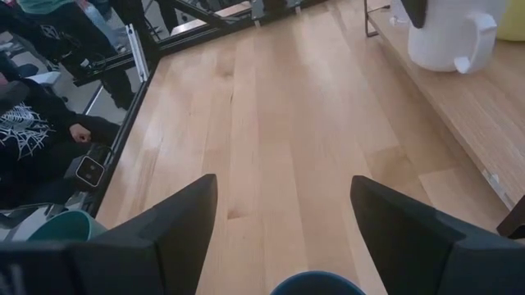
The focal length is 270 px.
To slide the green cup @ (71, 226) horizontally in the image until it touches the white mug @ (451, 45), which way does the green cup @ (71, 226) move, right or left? right
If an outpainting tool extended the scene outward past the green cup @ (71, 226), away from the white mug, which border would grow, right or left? left
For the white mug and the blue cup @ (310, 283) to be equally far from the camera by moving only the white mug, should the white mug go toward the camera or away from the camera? toward the camera
